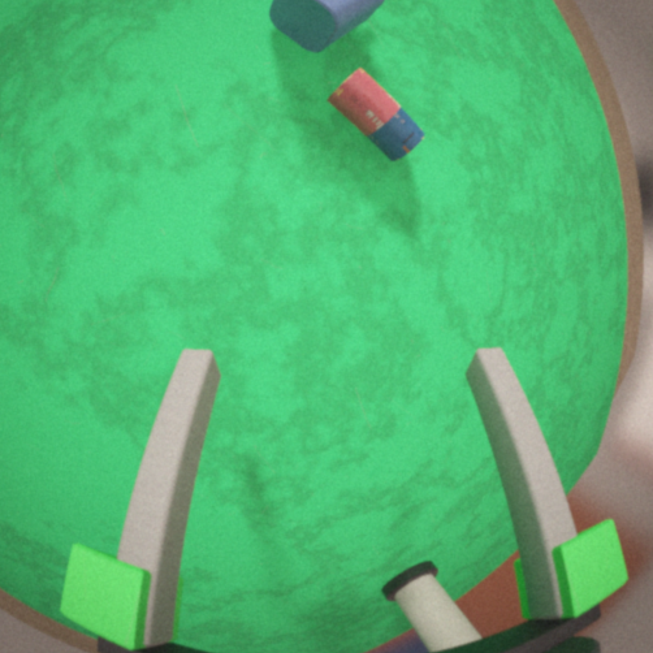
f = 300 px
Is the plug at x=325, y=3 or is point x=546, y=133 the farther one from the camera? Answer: Point x=546, y=133.
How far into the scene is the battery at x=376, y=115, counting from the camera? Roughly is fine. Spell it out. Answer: Twelve centimetres.
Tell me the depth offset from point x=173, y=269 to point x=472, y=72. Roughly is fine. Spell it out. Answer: Two centimetres.
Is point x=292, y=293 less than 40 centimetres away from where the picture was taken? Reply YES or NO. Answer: YES.
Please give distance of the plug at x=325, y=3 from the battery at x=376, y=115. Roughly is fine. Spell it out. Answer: Six centimetres.
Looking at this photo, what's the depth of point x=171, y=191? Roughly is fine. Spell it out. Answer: Twelve centimetres.
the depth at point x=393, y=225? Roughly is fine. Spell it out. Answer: Seventeen centimetres.
